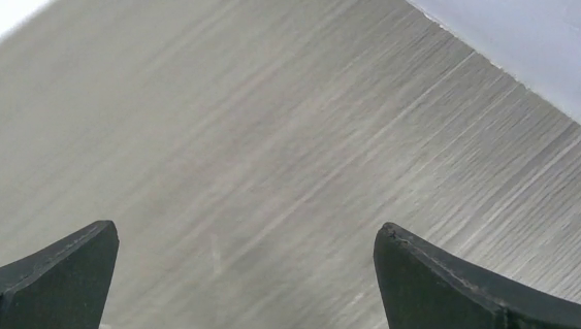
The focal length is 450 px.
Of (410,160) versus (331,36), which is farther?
(331,36)

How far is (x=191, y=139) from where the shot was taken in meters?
0.335

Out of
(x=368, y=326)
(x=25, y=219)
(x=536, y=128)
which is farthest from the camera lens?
(x=25, y=219)

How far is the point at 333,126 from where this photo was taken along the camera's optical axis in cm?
32.3

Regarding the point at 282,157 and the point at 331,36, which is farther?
the point at 331,36

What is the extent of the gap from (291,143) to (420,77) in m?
0.104

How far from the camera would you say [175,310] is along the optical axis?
11.20 inches

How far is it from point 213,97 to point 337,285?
0.170m

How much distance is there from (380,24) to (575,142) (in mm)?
156

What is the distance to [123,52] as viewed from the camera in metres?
0.379

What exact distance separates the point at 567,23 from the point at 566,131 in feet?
0.221

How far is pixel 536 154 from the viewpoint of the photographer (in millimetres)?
297

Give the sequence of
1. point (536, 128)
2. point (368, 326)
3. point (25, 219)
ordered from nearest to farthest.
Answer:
point (368, 326) → point (536, 128) → point (25, 219)

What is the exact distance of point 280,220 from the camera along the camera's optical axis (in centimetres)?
30.1

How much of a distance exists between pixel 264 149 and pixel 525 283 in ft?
0.600

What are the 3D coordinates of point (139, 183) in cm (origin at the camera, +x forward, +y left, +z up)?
(32.6, 11.3, -1.4)

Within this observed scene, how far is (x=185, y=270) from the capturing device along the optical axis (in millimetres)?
294

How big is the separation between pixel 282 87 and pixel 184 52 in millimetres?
93

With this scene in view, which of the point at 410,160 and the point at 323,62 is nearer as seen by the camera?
the point at 410,160

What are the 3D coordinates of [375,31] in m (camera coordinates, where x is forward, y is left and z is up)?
(0.352, -0.064, 0.102)

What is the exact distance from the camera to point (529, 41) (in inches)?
12.50

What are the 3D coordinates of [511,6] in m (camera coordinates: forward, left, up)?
(0.317, -0.148, 0.106)

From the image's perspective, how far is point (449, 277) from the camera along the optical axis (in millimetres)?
97
